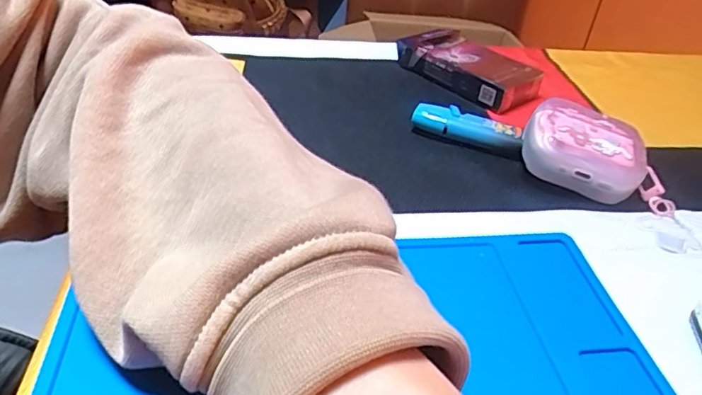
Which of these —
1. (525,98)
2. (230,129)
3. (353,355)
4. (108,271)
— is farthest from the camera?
(525,98)

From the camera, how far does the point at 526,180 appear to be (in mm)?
311

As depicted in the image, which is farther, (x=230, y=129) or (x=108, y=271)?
(x=230, y=129)

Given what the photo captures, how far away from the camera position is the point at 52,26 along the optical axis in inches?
10.62

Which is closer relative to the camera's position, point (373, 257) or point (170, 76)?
point (373, 257)

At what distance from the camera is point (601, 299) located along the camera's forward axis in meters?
0.237

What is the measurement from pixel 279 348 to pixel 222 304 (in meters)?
0.022

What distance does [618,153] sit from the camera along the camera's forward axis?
0.294 metres

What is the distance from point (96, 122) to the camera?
21.8cm

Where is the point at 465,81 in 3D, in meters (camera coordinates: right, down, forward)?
(0.082, -0.083, 0.391)

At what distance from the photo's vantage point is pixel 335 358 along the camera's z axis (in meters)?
0.136

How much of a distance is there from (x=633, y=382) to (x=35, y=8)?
30.8 cm

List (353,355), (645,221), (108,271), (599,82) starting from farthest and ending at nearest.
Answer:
(599,82)
(645,221)
(108,271)
(353,355)

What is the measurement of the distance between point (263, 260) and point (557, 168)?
0.660ft

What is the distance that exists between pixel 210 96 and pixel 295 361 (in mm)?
141

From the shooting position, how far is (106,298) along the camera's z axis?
0.624ft

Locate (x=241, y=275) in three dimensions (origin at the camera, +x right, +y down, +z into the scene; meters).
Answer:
(-0.031, 0.022, 0.155)

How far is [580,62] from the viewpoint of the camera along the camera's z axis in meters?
0.468

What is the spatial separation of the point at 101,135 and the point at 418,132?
197 mm

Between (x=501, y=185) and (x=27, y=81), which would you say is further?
(x=501, y=185)

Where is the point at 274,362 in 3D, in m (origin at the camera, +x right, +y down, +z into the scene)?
(-0.020, 0.043, 0.141)

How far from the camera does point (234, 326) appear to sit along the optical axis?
15.3 centimetres

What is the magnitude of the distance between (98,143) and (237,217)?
7.5 centimetres
